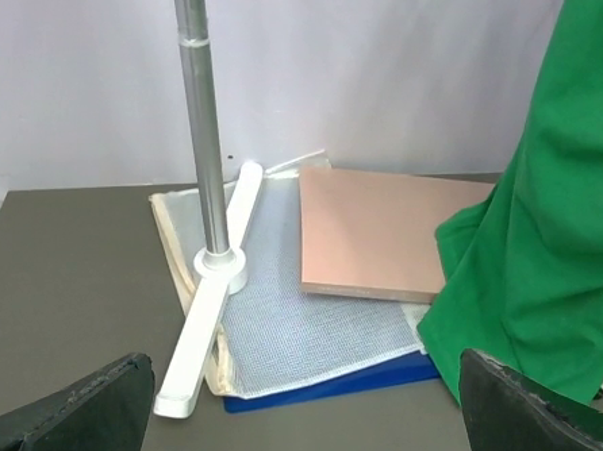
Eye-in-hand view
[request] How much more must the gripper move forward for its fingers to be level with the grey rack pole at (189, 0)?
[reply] 31.3 centimeters
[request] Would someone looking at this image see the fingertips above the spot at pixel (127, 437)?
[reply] yes
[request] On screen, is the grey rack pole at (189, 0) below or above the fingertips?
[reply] above
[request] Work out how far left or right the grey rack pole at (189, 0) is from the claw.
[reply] 8.2 centimeters left
